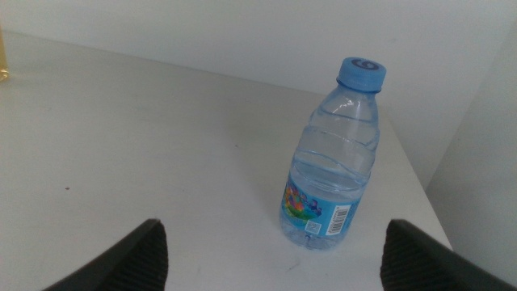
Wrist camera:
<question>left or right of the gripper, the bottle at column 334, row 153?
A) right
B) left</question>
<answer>A</answer>
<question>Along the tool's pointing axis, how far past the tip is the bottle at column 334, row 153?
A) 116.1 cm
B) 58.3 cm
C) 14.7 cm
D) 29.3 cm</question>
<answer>C</answer>
